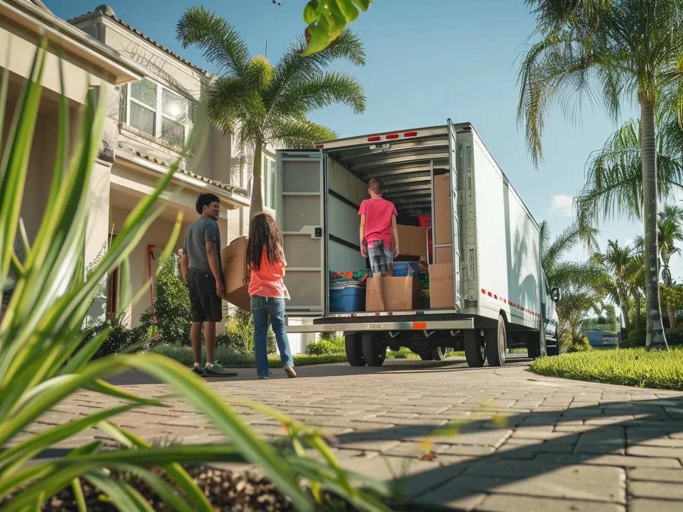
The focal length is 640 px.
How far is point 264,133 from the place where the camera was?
63.6ft

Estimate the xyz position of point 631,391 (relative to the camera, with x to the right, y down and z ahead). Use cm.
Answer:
(235, 110, 528)

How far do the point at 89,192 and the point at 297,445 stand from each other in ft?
2.66

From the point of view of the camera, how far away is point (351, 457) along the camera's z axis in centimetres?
255

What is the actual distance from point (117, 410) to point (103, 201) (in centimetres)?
1043

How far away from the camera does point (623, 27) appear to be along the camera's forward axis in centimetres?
1277

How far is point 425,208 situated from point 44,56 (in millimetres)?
11700

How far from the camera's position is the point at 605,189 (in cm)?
1732

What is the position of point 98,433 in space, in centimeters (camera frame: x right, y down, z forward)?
(-117, 85, 306)

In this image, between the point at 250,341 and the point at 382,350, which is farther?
the point at 250,341

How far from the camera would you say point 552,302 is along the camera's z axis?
62.9 ft

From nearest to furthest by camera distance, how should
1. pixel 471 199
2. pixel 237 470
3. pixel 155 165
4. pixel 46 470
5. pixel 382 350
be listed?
pixel 46 470, pixel 237 470, pixel 471 199, pixel 382 350, pixel 155 165

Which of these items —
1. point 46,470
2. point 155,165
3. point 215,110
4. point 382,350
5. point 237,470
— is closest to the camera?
point 46,470

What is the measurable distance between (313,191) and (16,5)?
4842mm

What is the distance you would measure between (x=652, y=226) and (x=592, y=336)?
185 feet

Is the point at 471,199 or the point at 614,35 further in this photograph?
the point at 614,35

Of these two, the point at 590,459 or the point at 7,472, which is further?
the point at 590,459

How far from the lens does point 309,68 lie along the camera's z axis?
19218 mm

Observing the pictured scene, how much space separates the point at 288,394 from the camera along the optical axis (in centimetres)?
521

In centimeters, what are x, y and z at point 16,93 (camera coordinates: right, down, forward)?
(-526, -262, 1030)

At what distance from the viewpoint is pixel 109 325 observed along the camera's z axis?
210 centimetres

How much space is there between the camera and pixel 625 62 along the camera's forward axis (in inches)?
525

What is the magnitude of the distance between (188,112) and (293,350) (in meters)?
8.29
